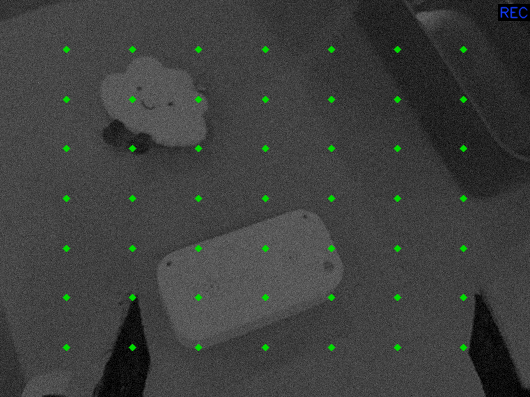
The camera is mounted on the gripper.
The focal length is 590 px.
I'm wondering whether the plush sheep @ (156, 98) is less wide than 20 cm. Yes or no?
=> yes
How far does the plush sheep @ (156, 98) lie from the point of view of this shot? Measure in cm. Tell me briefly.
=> Roughly 49.7 cm from the viewpoint.
